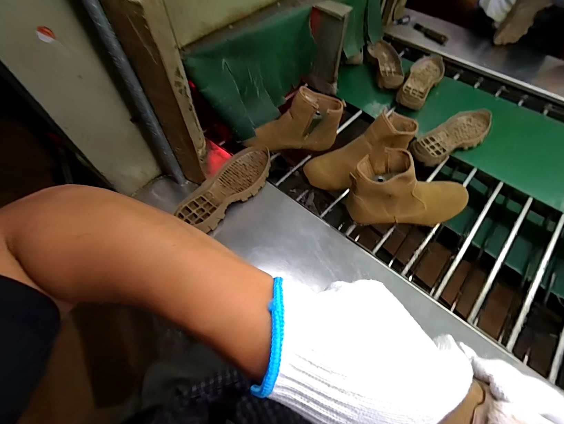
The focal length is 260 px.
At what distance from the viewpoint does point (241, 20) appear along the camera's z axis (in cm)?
55.2

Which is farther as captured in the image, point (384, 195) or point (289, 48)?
point (289, 48)

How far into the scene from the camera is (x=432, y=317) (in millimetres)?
449

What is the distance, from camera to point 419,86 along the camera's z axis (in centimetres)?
81.8

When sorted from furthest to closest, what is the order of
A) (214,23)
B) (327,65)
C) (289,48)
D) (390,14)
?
(390,14) > (327,65) > (289,48) > (214,23)

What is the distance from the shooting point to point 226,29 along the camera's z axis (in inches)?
21.21

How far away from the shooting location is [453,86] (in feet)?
2.754

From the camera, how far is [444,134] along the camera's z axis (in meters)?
0.713

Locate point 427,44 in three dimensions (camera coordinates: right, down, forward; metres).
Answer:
(0.518, -0.596, 0.930)

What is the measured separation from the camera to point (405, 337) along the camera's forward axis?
0.580 feet

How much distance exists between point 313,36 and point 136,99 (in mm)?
521

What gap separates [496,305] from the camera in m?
0.847

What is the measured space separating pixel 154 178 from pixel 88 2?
0.327m

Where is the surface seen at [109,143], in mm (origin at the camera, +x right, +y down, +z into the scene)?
(-299, -118, 452)

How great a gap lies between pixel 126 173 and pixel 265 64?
0.411 m

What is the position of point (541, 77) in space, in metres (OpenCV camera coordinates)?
(0.986, -0.512, 0.995)

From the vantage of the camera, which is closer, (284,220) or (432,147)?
(284,220)

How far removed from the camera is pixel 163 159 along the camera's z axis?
1.839ft

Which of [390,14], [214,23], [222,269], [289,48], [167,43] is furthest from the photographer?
[390,14]

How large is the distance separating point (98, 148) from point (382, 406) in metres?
0.508

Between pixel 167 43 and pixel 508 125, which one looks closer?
pixel 167 43

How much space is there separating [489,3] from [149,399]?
1.449m

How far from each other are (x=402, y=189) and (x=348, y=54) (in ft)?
1.917
